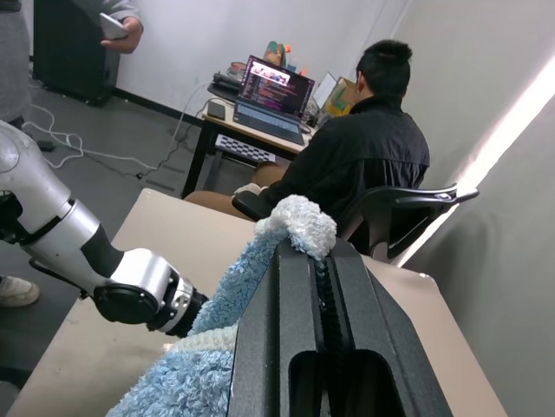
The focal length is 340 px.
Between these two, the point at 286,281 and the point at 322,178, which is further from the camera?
the point at 322,178

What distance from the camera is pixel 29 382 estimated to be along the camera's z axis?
376 mm

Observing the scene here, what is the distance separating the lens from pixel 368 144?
91.1cm

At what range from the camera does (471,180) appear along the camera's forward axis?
1186 millimetres

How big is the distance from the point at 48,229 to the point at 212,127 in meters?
1.02

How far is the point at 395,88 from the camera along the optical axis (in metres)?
0.97

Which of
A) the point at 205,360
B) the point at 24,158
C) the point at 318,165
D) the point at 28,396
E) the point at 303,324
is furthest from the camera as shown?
the point at 318,165

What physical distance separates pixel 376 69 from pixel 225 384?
104.1cm

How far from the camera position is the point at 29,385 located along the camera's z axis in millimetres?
374

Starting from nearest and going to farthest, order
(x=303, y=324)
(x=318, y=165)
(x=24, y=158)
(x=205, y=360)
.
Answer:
1. (x=303, y=324)
2. (x=205, y=360)
3. (x=24, y=158)
4. (x=318, y=165)

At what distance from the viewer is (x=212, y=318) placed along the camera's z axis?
112mm

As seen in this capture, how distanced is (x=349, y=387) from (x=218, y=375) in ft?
0.11

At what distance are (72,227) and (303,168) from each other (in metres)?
0.70

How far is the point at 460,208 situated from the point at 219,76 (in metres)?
1.09

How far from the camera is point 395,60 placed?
96.8 cm

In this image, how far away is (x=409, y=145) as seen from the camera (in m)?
0.97

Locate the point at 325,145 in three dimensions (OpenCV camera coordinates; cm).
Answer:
(14.2, -17.0, 92.0)

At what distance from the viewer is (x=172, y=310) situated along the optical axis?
360mm

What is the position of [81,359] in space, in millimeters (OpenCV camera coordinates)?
(-238, 187, 419)

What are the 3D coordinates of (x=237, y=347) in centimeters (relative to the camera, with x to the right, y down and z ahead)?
(-0.7, 2.5, 6.2)

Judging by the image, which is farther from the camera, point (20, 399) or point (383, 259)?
point (383, 259)

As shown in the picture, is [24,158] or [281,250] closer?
[281,250]
